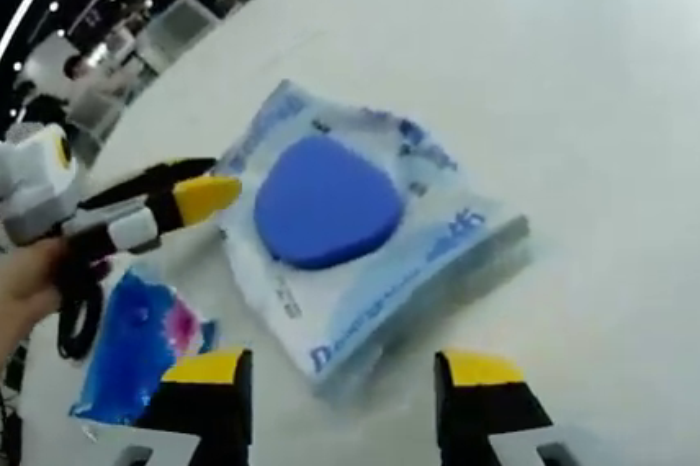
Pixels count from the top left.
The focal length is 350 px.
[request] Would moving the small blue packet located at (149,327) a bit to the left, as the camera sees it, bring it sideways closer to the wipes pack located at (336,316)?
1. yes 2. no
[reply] 2
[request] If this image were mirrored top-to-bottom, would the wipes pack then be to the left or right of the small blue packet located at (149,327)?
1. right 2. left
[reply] 1
